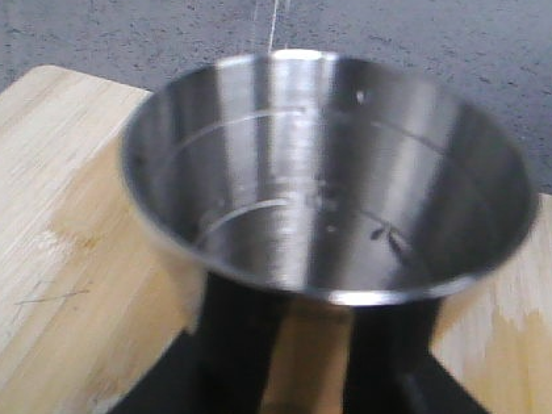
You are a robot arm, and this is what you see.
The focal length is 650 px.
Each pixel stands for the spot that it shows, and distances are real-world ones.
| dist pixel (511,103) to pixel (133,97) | 230 millimetres |
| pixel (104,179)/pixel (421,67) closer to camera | Pixel (104,179) |
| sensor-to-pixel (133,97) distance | 289 millimetres |
